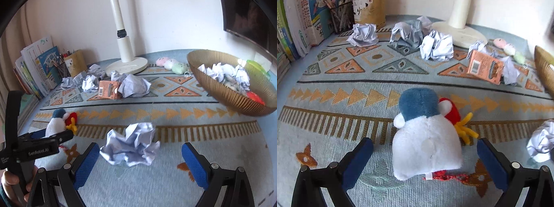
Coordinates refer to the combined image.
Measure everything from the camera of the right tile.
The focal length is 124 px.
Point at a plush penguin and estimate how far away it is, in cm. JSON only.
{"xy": [425, 145], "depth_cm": 8.2}
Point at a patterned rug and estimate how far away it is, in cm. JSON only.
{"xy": [325, 93], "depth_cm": 14.0}
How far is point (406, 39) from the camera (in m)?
0.19
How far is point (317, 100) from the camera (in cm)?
13.1
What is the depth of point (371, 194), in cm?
8.2
